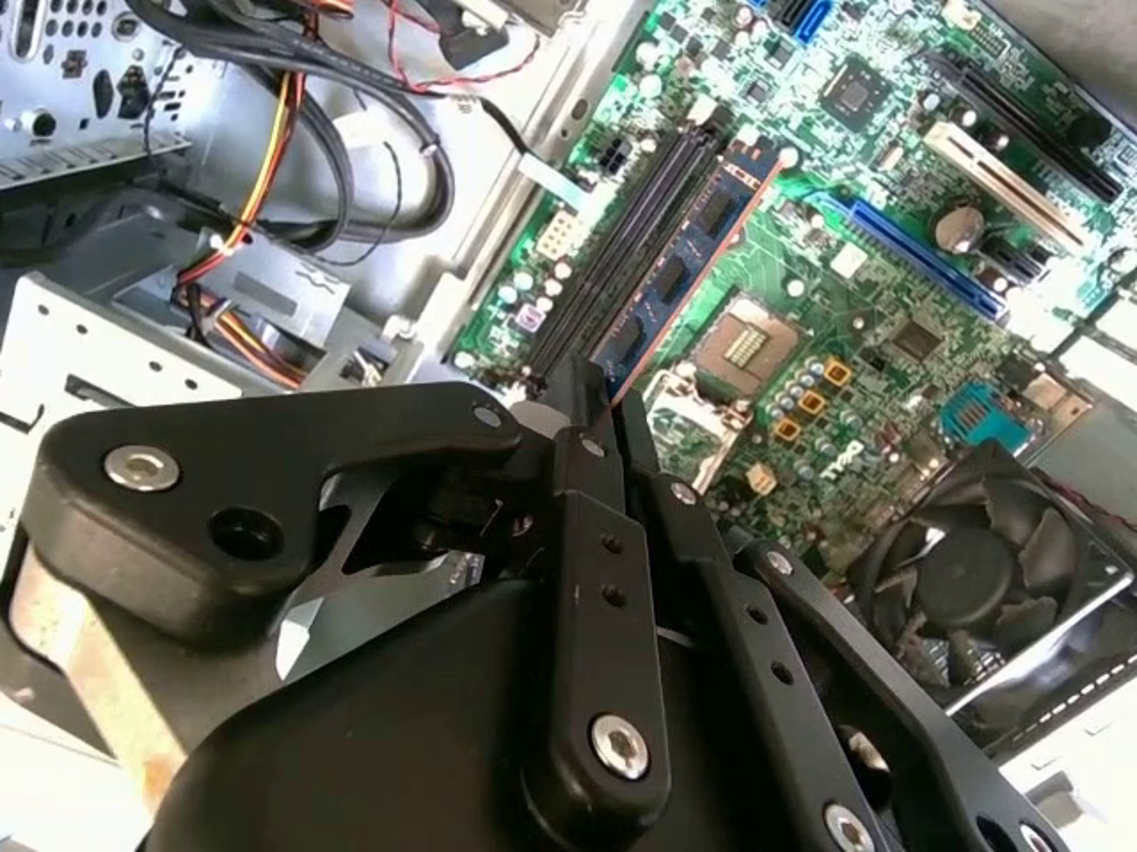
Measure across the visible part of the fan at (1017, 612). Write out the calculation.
Real size ≈ 9.8 cm
Edge pixels: (917, 504), (1086, 687)
Size in pixels = sqrt((1086 - 917)^2 + (687 - 504)^2) = 249 px
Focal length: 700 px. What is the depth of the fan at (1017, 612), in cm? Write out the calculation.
Depth = focal length * real size / size in pixels = 700 * 9.8 / 249 = 27.6 cm
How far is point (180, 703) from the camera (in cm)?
6.1
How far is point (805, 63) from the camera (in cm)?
28.1
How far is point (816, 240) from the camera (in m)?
0.31
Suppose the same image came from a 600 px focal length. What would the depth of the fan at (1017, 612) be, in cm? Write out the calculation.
Depth = focal length * real size / size in pixels = 600 * 9.8 / 249 = 23.6 cm
